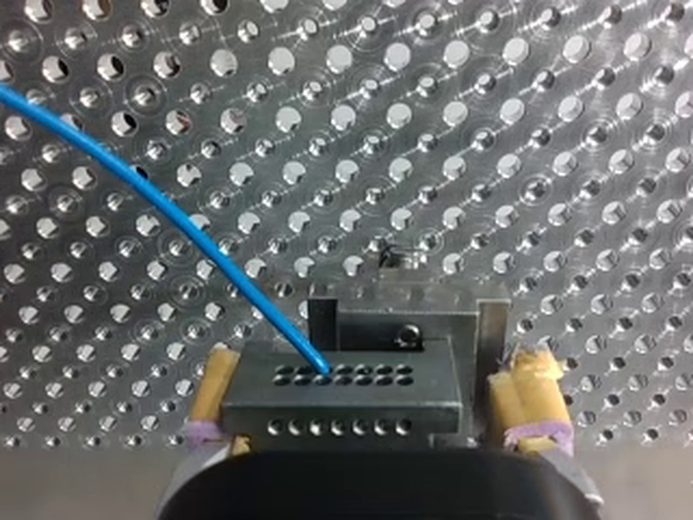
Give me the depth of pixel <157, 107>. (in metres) 0.243m.
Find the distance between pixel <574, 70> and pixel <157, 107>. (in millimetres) 150mm.
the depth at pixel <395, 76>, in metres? 0.233m.
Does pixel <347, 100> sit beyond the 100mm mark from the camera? Yes.
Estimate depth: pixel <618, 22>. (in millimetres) 218mm.
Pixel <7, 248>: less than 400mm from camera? Yes.
